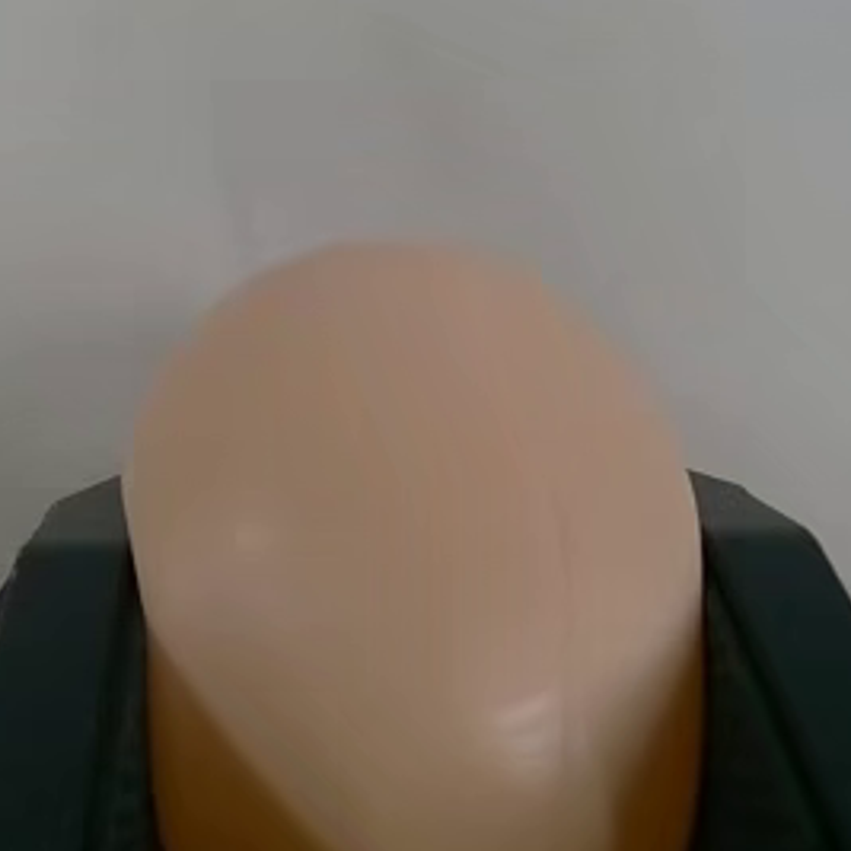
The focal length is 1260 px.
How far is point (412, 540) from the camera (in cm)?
6.8
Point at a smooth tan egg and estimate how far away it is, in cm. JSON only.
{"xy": [412, 514], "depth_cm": 6.9}
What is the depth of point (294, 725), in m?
0.065
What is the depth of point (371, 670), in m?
0.065
